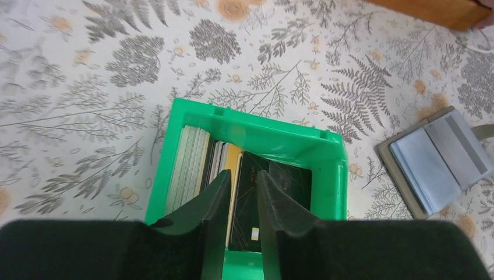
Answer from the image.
**If you numbered the dark card at (x=296, y=182) and the credit cards at (x=193, y=166) from right to left, which would get number 1: the credit cards at (x=193, y=166) or the dark card at (x=296, y=182)? Answer in JSON.**
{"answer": "the dark card"}

**In the horizontal range covered by the dark card at (x=296, y=182) and the credit cards at (x=193, y=166), is the credit cards at (x=193, y=166) at the left or right end? Answer in JSON.**
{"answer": "left"}

